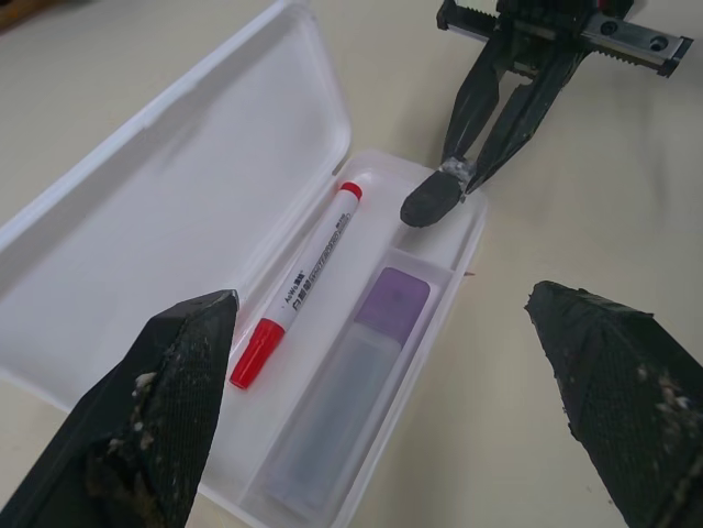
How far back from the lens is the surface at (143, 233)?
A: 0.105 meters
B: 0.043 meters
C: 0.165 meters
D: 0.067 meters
C
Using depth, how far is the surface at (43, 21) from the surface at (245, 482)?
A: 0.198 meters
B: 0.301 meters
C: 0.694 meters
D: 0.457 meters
D
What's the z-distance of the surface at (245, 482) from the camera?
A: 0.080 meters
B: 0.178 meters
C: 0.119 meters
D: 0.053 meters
B
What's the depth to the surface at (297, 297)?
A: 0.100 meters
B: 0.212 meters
B
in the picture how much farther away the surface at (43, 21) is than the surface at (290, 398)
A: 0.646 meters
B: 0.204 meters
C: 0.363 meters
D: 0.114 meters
B
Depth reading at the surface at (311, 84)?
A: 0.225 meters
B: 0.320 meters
A
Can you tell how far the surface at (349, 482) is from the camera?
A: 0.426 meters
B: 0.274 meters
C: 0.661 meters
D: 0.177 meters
D
